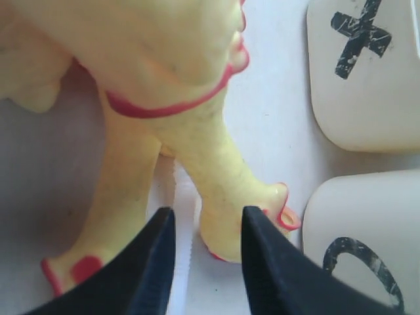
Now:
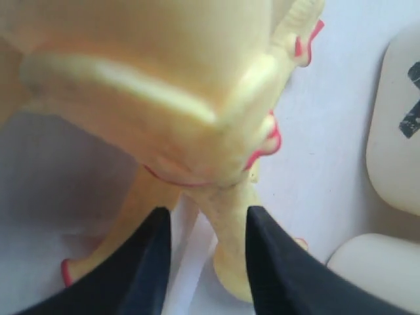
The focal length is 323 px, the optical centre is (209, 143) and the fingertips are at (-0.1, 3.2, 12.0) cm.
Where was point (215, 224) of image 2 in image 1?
[198, 176]
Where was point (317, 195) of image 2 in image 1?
[280, 152]
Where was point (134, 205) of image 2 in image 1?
[110, 180]
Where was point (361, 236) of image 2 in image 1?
[326, 182]
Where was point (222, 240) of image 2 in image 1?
[207, 195]
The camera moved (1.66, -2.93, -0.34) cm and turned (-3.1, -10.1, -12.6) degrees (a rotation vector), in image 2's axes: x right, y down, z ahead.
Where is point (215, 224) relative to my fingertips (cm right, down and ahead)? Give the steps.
Match in image 1: (198, 176)
Lens distortion: small
Corrected for the turn = (198, 176) rotated by (3.1, 10.1, 12.6) degrees = (250, 162)
Disparity in y = 162 − 224 = -62 px
Pixels from centre = 162 − 143 = 19 px
Depth = (focal length × move down − pixels from centre × move ahead) / disparity = (323 × (-2.93) − 19 × (-0.34)) / (-62) = (-946.39 − (-6.46)) / (-62) = -939.93 / (-62) = 15.2 cm
Right of the camera = (x − centre x) × depth / focal length = (215 − 209) × 15.2 / 323 = 0.3 cm
Down from the camera = (y − centre y) × depth / focal length = (224 − 143) × 15.2 / 323 = 3.8 cm
From the fingertips = (right, down, depth) − fingertips = (0.3, 3.8, 15.2) − (-0.1, 3.2, 12.0) = (0.4, 0.6, 3.2) cm
Between the fingers? no
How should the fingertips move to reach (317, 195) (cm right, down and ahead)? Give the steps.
Match in image 1: (280, 152)
Lens distortion: small
Corrected for the turn = (280, 152) rotated by (3.1, 10.1, 12.6) degrees = (340, 157)
Disparity in y = 157 − 195 = -38 px
Pixels from centre = 157 − 143 = 14 px
Depth = (focal length × move down − pixels from centre × move ahead) / disparity = (323 × (-2.93) − 14 × (-0.34)) / (-38) = (-946.39 − (-4.76)) / (-38) = -941.63 / (-38) = 24.8 cm
Right of the camera = (x − centre x) × depth / focal length = (317 − 209) × 24.8 / 323 = 8.3 cm
Down from the camera = (y − centre y) × depth / focal length = (195 − 143) × 24.8 / 323 = 4.0 cm
From the fingertips = (right, down, depth) − fingertips = (8.3, 4.0, 24.8) − (-0.1, 3.2, 12.0) = (8.4, 0.8, 12.8) cm
Between the fingers? no
